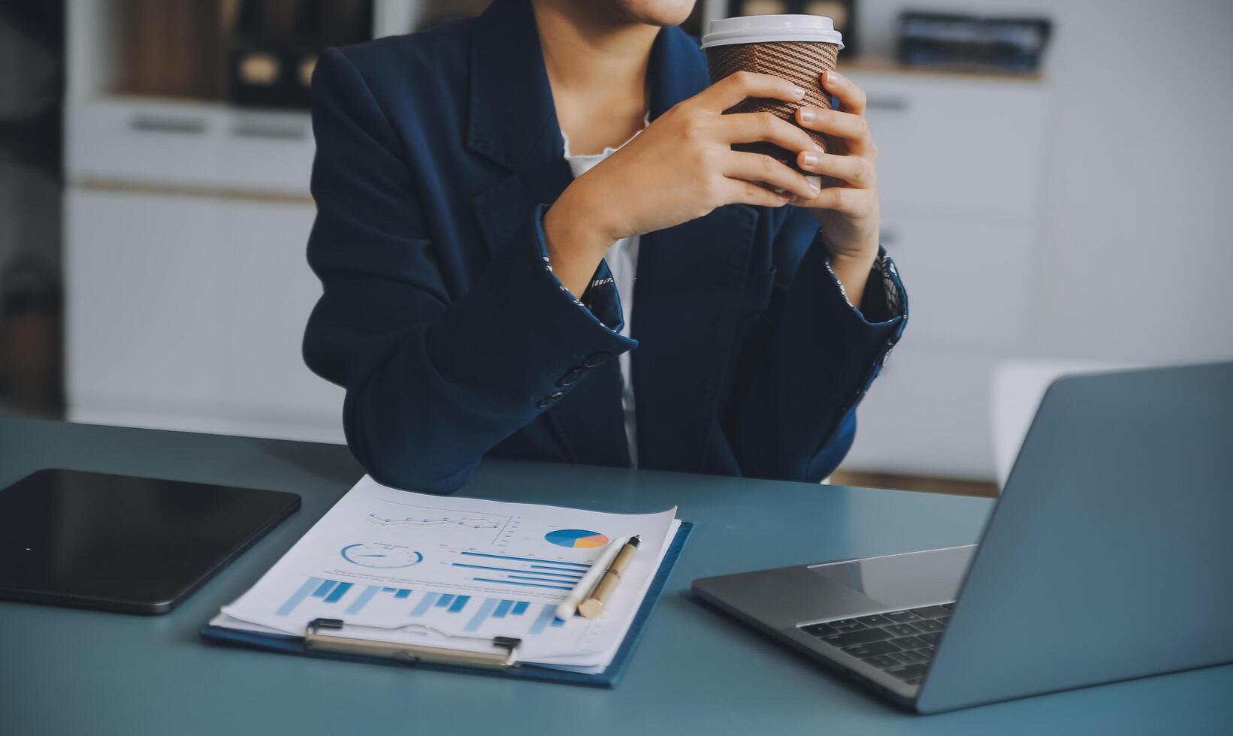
Relative to the camera, the spot at pixel (423, 161) sits at a depth of 134.4 centimetres.
In this photo, of the disposable coffee cup @ (776, 58) and the clipboard @ (459, 659), the one closer to the camera is the clipboard.
In this image, the depth of the spot at pixel (405, 297) is roughly 127.3 centimetres.
The camera sees the laptop keyboard @ (889, 639) at a depth of 94.6 centimetres.
Of the spot at pixel (673, 396) and the spot at pixel (1174, 575), the shallower in depth is the spot at pixel (1174, 575).
The distance from the disposable coffee cup @ (776, 58) to the laptop keyboard @ (889, 639) is 33.7 centimetres.
Judging by eye, the printed chart document @ (456, 576) is 100.2 centimetres from the camera.
The camera is separated from the clipboard clamp @ (411, 649) by 91.4 centimetres.
